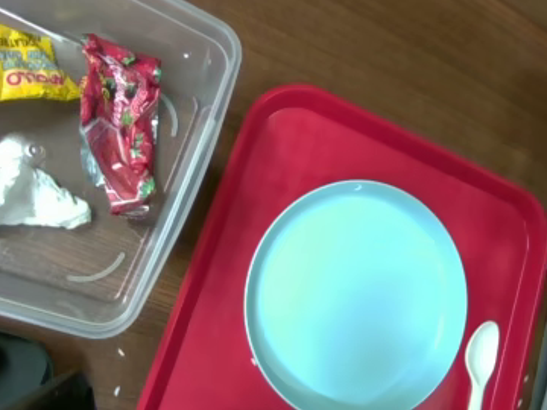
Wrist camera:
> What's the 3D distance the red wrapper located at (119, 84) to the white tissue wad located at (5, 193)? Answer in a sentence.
As the crow flies, the red wrapper located at (119, 84) to the white tissue wad located at (5, 193) is 0.098 m.
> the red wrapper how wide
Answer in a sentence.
The width across the red wrapper works out to 0.043 m.
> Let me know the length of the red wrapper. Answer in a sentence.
Measured end to end, the red wrapper is approximately 0.109 m.
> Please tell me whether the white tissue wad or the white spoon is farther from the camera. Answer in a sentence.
Given the white tissue wad and the white spoon, the farther one from the lens is the white spoon.
